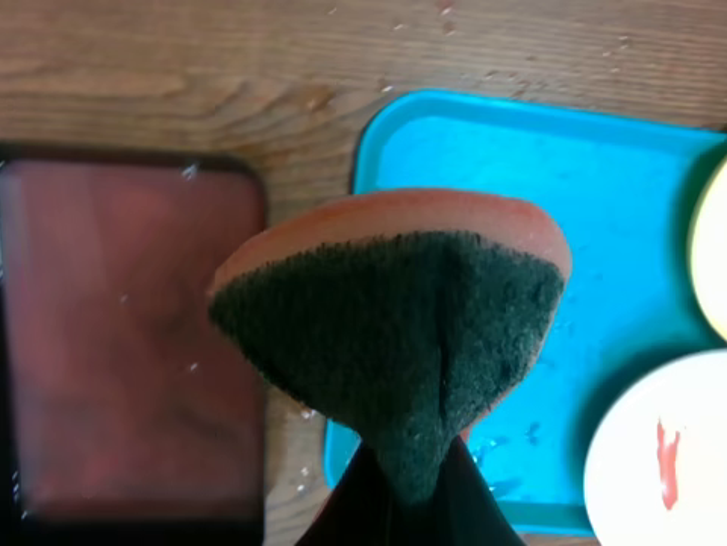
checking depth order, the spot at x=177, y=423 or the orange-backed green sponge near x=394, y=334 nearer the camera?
orange-backed green sponge near x=394, y=334
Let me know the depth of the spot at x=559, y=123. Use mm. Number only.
318
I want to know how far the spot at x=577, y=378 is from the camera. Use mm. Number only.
352
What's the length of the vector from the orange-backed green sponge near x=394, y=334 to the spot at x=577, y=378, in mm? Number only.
329
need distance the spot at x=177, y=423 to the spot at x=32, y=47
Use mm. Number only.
261
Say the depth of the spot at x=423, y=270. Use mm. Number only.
68
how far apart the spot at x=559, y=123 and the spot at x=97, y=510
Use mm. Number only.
426
